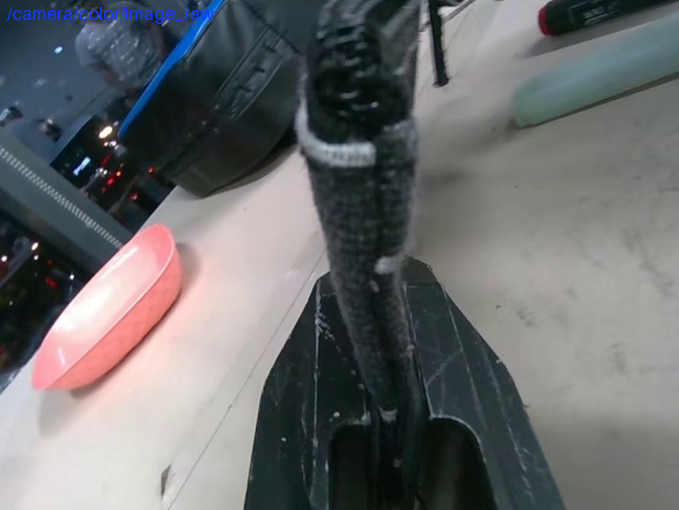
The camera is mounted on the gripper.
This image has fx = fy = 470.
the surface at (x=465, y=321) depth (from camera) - 0.07 m.
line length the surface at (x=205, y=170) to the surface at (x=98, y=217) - 0.42 m.
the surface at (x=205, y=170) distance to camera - 0.46 m.
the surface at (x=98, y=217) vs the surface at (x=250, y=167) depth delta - 0.33 m.
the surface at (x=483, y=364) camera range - 0.07 m.
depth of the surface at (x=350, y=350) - 0.07 m.
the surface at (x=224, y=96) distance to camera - 0.38 m.
